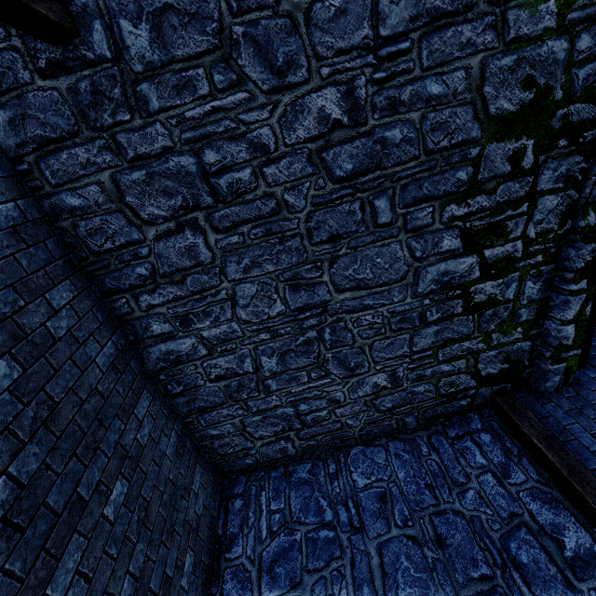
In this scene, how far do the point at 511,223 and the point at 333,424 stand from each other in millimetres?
3565

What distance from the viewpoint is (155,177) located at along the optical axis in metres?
2.81

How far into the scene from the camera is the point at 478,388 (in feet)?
14.9

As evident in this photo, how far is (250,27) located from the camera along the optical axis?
7.86 feet

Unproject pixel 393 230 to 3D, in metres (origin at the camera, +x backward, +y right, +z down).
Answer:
(-3.28, 1.05, -0.74)

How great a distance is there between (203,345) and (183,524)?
214 cm

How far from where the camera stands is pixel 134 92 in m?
2.51

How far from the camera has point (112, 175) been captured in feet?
9.08

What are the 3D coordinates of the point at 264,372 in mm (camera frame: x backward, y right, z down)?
(-3990, -455, 991)

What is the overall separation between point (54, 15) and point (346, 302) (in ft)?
11.2

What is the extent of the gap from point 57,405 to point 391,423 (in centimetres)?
427

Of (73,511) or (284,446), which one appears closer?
(73,511)

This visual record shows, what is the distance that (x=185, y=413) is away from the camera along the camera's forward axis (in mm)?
4184

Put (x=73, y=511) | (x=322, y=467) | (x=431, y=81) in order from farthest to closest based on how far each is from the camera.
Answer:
(x=322, y=467)
(x=431, y=81)
(x=73, y=511)

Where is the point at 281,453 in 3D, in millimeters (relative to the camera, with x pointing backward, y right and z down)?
(-4766, -261, 2480)

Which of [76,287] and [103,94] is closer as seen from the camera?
[103,94]

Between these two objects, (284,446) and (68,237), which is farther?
(284,446)

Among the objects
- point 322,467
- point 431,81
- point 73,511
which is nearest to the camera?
point 73,511

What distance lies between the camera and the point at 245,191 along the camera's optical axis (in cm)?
295

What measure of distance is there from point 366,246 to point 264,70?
6.20 feet

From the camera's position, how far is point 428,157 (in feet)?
9.77

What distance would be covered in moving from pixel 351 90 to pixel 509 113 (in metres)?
1.58

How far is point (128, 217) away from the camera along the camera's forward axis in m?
2.95
